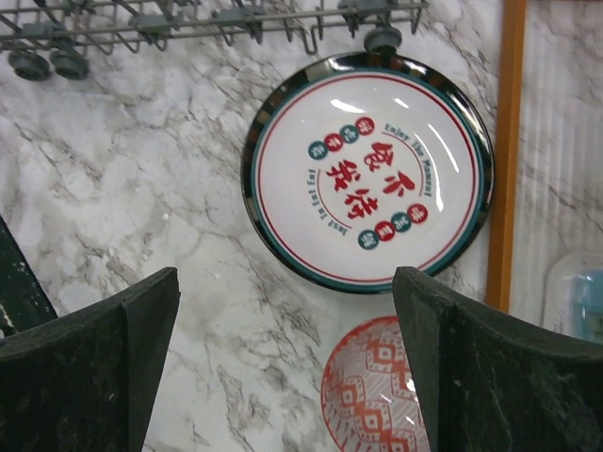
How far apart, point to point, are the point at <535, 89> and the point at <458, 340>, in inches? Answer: 14.3 in
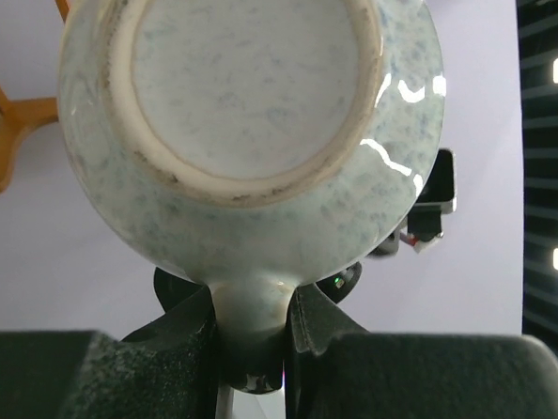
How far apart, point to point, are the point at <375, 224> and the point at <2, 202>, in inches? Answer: 22.9 in
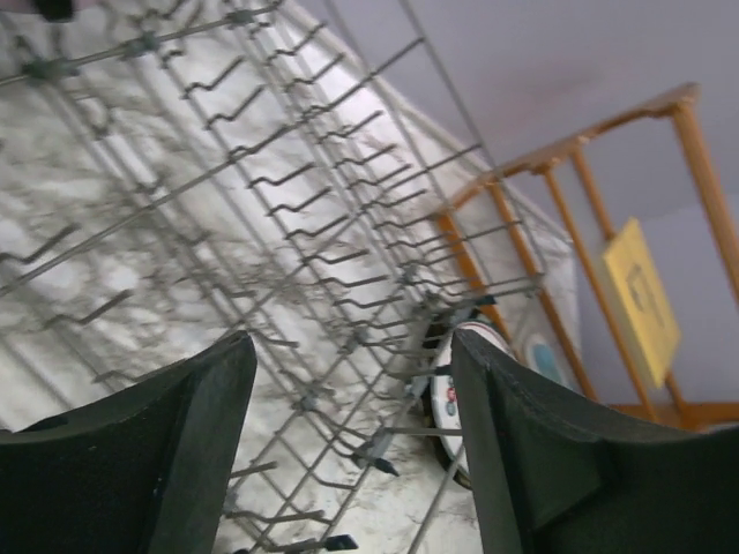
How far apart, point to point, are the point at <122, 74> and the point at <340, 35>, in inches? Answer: 11.6 in
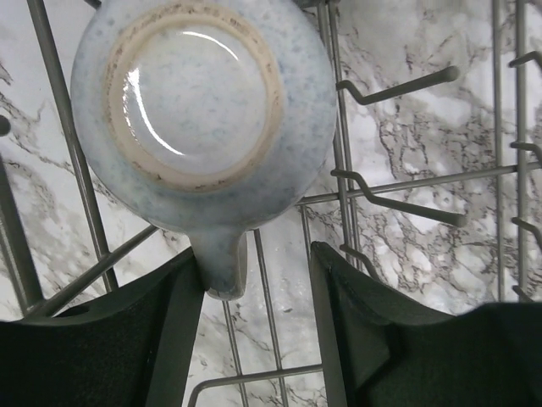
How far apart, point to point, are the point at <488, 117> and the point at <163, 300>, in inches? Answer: 9.0 in
